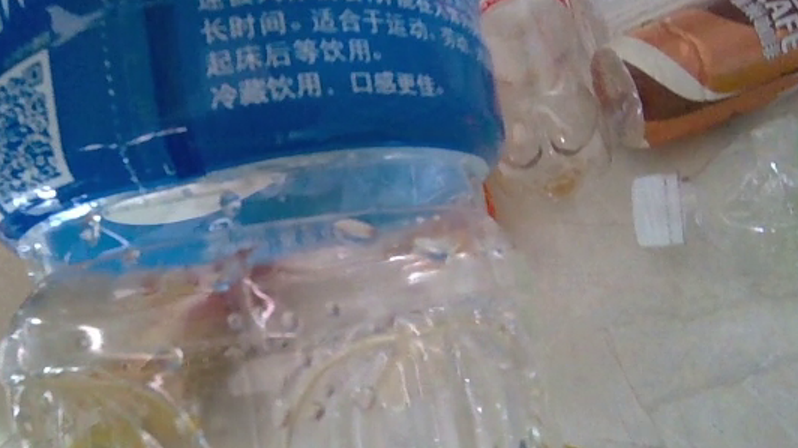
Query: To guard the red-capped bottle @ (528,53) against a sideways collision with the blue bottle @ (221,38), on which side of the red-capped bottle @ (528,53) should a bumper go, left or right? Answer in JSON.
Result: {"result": "left"}
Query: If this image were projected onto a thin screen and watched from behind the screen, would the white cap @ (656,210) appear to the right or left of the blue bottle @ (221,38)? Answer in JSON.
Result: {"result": "left"}
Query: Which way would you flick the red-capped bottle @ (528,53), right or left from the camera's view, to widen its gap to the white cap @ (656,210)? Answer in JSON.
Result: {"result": "left"}
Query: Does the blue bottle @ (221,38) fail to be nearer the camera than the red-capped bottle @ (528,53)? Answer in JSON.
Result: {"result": "no"}
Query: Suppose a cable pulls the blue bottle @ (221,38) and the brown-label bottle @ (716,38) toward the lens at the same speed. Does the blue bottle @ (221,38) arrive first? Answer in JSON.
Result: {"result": "yes"}
